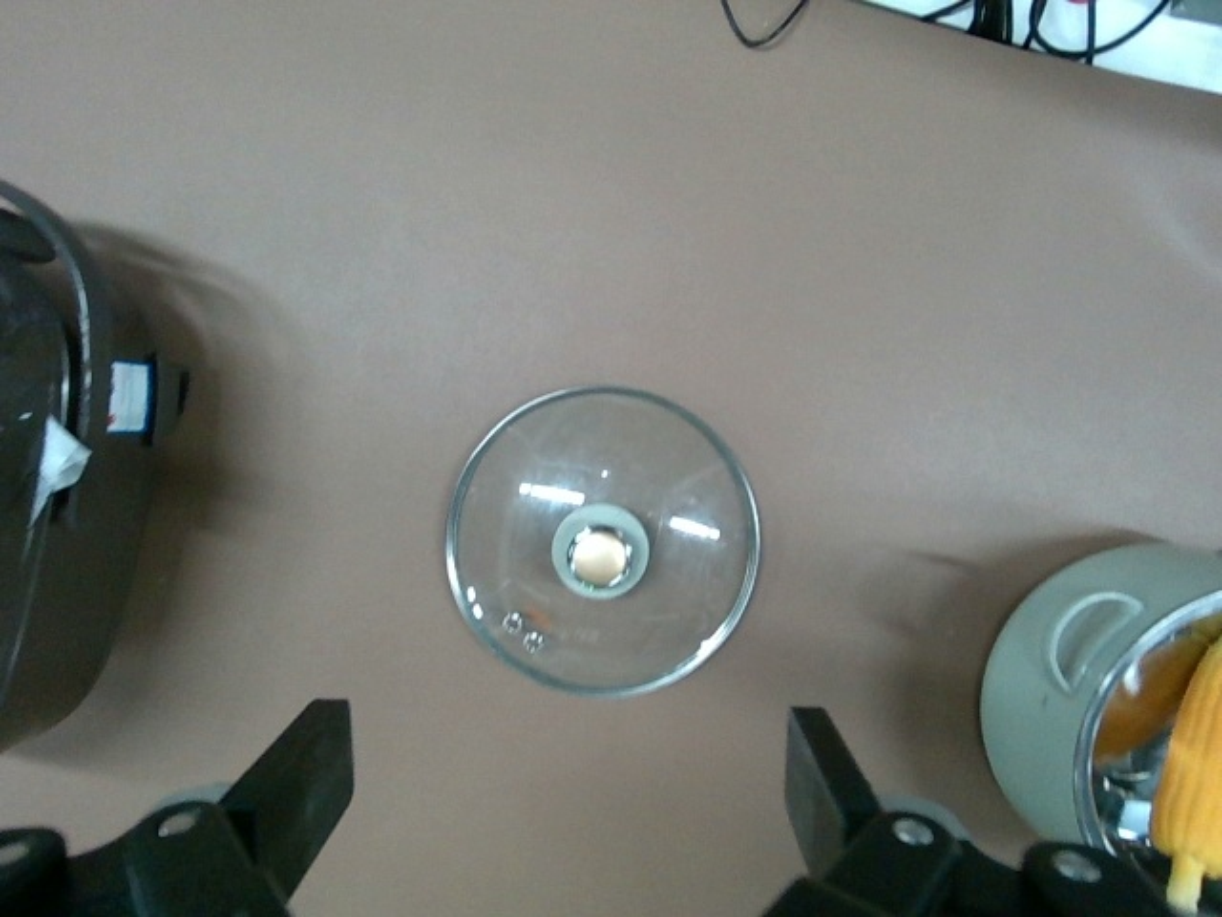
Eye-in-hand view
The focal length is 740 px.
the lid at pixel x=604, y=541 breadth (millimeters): 241
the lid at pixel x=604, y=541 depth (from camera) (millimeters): 530
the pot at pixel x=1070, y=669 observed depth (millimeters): 471
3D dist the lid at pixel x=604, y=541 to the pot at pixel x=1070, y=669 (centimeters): 31.5
